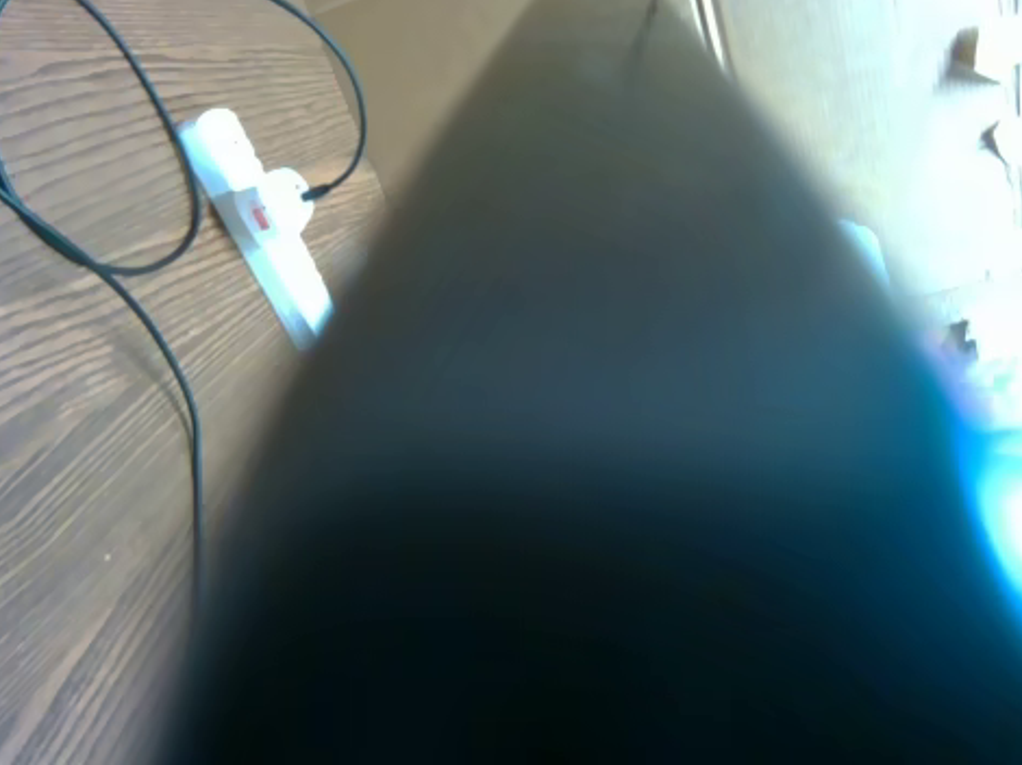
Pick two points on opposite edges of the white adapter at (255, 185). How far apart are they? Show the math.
Real size ≈ 18.8 cm
Endpoints: (211, 110), (330, 315)
Apparent size = √((330 − 211)² + (315 − 110)²) = 237 px
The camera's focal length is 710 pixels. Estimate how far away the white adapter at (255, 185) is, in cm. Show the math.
Distance = focal length × real size ÷ apparent size = 710 × 18.8 ÷ 237 = 56.3 cm
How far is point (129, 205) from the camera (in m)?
0.47
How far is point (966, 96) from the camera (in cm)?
79.7
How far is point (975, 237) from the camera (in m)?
0.85
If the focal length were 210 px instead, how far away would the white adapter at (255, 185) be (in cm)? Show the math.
Distance = focal length × real size ÷ apparent size = 210 × 18.8 ÷ 237 = 16.7 cm
